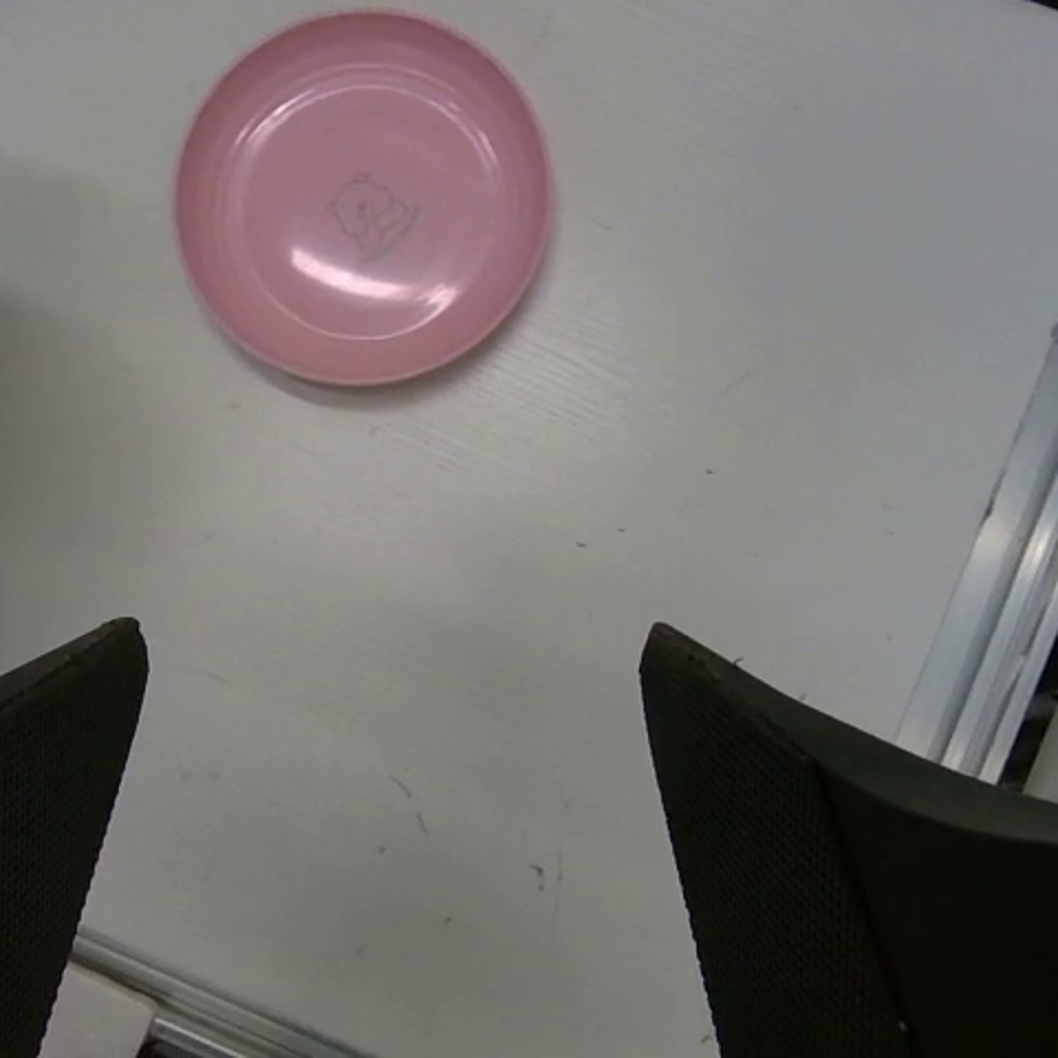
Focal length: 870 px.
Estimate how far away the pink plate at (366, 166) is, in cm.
47.2
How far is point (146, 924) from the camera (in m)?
0.473
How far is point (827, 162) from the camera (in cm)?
46.1
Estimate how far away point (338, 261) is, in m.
0.474
